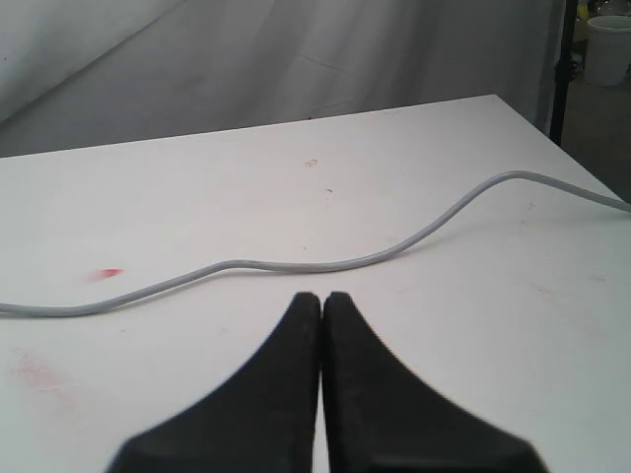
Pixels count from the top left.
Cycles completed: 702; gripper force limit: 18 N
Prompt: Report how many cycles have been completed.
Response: 702 cycles

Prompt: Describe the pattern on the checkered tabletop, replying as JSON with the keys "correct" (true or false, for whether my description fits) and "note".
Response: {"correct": false, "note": "The tabletop isn't checkered; it is plain white with a few faint reddish smudges."}

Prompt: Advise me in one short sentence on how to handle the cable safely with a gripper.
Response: Grip it gently and lift slowly, without yanking or bending it sharply.

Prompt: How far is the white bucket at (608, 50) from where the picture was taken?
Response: Approximately 255.1 cm.

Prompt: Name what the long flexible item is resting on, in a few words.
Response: The white tabletop

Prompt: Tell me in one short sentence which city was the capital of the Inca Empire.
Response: The capital of the Inca Empire was Cusco, in present-day Peru.

